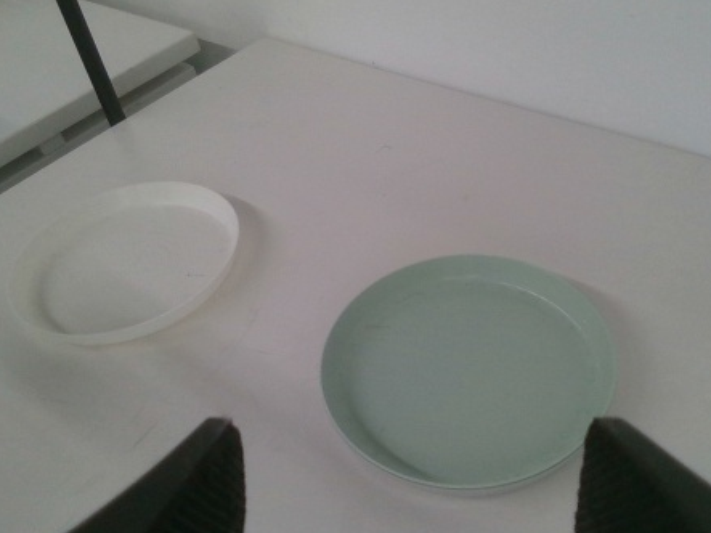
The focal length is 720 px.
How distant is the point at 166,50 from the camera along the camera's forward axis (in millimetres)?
914

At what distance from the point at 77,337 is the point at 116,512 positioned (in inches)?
19.31

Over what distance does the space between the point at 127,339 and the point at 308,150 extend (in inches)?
10.08

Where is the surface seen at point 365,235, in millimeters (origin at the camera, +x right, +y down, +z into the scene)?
(8, -25, 589)

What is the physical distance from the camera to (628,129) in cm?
64.3

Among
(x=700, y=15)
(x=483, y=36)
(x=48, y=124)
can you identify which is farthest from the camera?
(x=48, y=124)

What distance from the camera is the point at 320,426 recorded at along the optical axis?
1.520ft

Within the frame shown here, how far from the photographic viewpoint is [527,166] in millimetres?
617

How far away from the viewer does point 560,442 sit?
16.67 inches

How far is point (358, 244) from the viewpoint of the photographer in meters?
0.582

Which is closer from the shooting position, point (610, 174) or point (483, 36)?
point (610, 174)

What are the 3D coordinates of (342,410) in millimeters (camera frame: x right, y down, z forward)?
(-8, 90, 455)

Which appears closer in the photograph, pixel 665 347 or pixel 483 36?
pixel 665 347

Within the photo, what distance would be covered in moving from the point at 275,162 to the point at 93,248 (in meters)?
0.179

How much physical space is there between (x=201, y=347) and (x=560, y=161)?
33.2 cm

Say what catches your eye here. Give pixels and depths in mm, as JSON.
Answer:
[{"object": "green bowl", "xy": [469, 370], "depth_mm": 473}, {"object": "white bowl", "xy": [127, 260], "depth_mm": 620}]

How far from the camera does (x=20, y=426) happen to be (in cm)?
50.8

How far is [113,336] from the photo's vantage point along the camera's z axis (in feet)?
1.765
